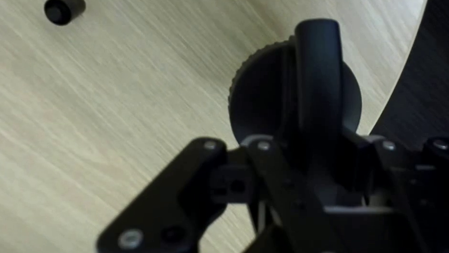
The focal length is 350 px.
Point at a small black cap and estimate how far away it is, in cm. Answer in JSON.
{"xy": [65, 6], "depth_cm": 22.5}
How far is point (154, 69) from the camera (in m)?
0.269
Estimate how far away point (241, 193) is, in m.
0.119
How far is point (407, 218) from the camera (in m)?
0.083
